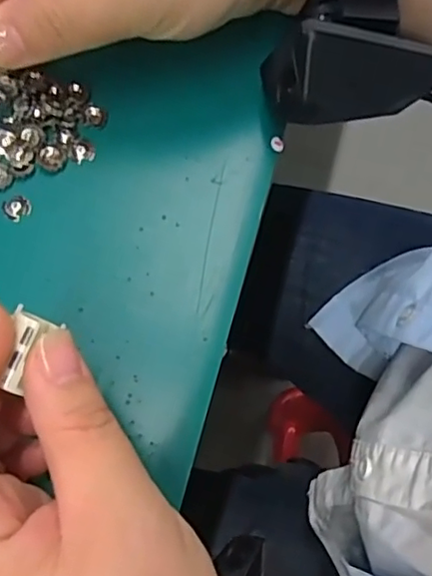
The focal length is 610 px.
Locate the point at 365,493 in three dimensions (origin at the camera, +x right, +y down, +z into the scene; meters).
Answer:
(0.072, 0.098, 0.281)

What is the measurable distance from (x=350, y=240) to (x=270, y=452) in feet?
1.665

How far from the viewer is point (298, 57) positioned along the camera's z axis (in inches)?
8.94

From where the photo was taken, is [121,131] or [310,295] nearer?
[121,131]

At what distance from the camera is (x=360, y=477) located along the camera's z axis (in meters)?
0.288

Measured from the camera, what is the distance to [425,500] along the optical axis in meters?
0.246

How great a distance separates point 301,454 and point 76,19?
0.649m

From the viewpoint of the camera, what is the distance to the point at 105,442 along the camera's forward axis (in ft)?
0.512

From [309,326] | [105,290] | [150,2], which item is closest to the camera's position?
[150,2]

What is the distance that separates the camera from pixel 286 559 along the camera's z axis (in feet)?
1.318

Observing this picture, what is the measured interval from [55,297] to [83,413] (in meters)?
0.083

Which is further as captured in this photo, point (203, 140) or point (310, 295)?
point (310, 295)

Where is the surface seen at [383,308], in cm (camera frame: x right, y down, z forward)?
(8.4, 1.1, 30.3)

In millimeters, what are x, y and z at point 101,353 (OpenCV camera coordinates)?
(-43, 25, 225)

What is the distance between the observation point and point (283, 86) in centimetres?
23.4

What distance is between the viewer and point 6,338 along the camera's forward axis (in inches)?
6.42

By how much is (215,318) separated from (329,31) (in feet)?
0.362

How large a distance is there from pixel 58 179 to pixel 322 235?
0.282 metres

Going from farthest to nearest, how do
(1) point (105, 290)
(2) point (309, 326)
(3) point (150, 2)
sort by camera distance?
(2) point (309, 326)
(1) point (105, 290)
(3) point (150, 2)

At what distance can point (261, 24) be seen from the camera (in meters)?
0.253

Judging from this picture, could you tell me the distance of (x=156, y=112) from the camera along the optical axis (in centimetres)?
25.7

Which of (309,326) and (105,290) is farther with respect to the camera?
(309,326)

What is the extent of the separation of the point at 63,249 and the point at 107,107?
63 millimetres
